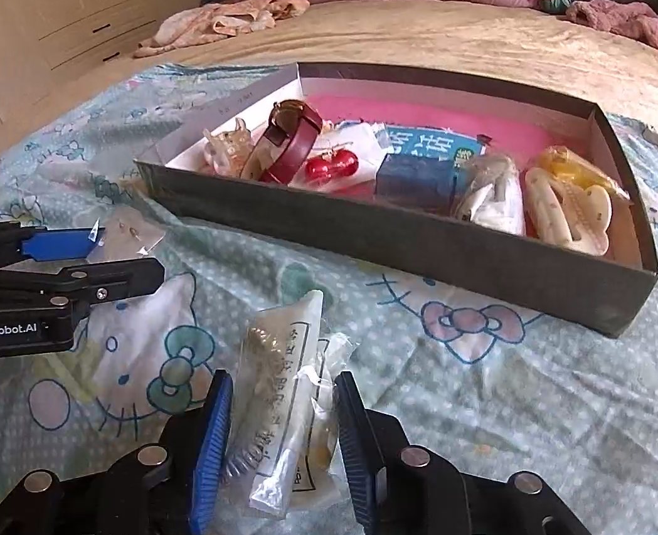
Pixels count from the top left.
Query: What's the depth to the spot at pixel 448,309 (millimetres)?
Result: 167
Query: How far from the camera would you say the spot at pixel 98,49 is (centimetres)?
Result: 172.1
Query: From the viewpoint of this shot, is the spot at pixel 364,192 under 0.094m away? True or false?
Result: false
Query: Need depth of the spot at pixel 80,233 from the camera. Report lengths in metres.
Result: 0.198
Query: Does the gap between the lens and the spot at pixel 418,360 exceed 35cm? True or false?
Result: false
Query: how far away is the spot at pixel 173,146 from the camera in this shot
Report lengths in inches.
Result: 10.2
